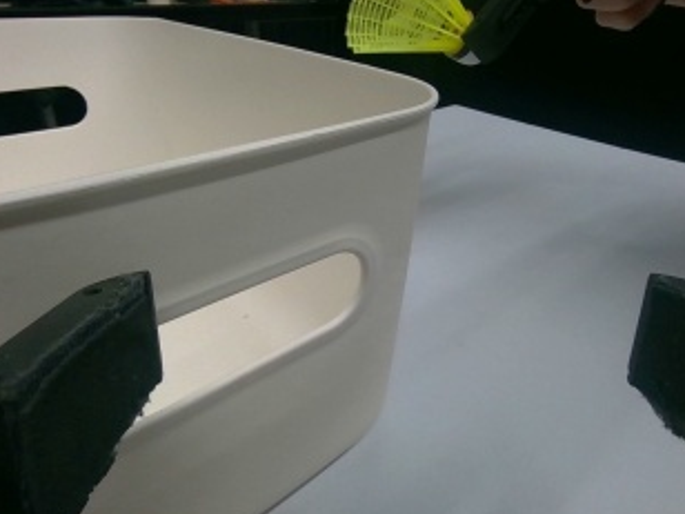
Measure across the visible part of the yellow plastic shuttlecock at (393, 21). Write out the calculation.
Real size ≈ 7.2 cm
Opposite edges: (348, 20), (470, 23)
Size in the image = √((470 − 348)² + (23 − 20)²) = 122 px
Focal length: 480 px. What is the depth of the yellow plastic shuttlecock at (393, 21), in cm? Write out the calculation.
Depth = focal length × real size ÷ size in the image = 480 × 7.2 ÷ 122 = 28.3 cm
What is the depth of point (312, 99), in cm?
20.6
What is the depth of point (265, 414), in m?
0.154
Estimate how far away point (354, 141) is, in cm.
13.2
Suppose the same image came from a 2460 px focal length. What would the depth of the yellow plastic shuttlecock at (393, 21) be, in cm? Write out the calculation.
Depth = focal length × real size ÷ size in the image = 2460 × 7.2 ÷ 122 = 145.2 cm
